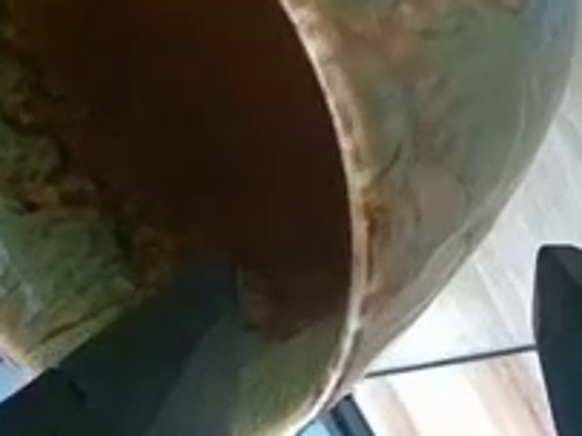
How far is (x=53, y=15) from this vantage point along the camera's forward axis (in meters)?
0.155

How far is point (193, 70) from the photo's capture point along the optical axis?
0.165 m

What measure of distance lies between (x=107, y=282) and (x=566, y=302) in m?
0.085

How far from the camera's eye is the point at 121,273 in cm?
15.9

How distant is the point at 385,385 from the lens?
35.4 cm

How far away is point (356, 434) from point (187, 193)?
0.205 m

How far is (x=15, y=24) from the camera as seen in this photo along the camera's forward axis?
151mm

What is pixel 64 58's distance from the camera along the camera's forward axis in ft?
0.518

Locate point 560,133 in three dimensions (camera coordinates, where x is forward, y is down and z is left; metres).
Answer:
(0.216, -0.020, -0.063)

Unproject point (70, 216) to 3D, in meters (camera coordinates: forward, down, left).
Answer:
(0.158, 0.000, 0.037)

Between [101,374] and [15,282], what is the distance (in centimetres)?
8.0

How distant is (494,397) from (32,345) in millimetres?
214

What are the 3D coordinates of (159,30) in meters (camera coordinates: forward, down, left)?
(0.162, -0.033, 0.023)

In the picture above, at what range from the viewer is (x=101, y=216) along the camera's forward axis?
0.528 feet

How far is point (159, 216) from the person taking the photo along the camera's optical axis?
165mm

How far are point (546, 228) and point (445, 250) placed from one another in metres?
0.114

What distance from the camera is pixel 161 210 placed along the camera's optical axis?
0.544 ft
